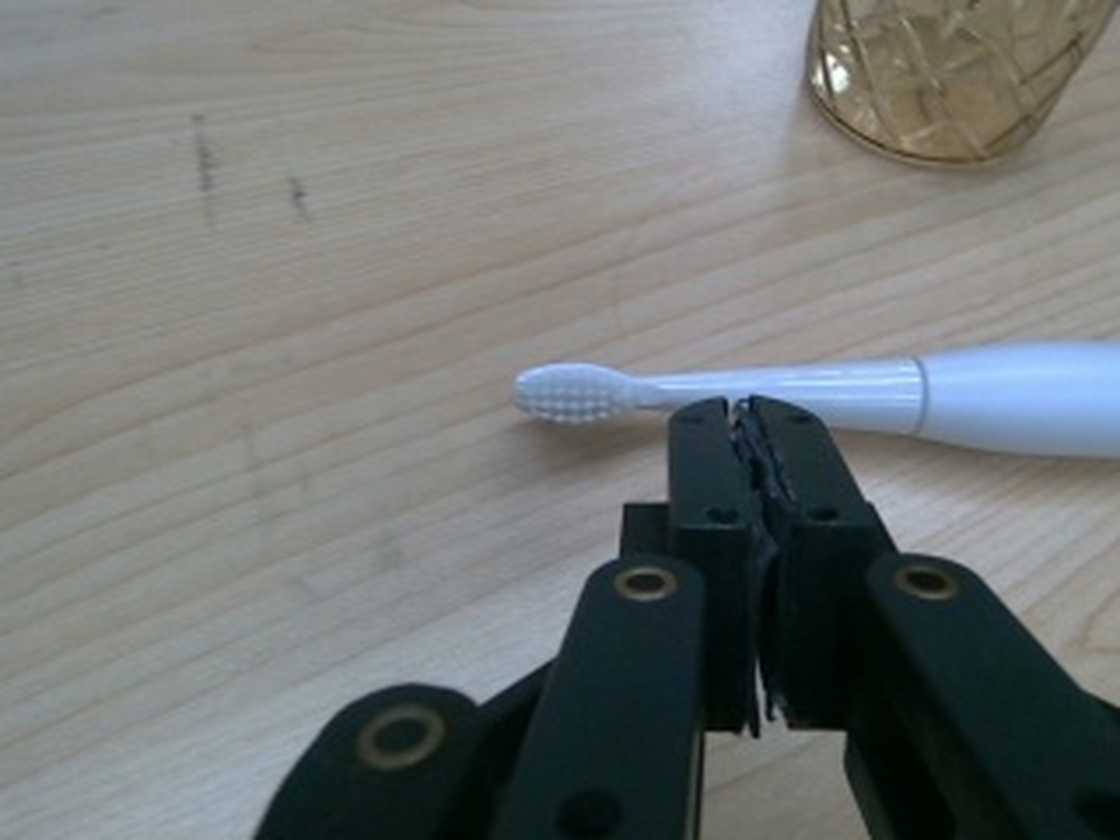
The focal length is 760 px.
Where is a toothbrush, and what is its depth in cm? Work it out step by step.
Pixel: (1076, 397)
Edges: (957, 351), (957, 442)
Span in pixels = 442 − 351 = 91 px
Physical span ≈ 1.8 cm
Depth = focal length × physical span / span in pixels = 760 × 1.8 / 91 = 15.0 cm
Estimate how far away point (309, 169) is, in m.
0.191
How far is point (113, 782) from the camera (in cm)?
12.1
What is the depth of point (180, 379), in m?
0.159
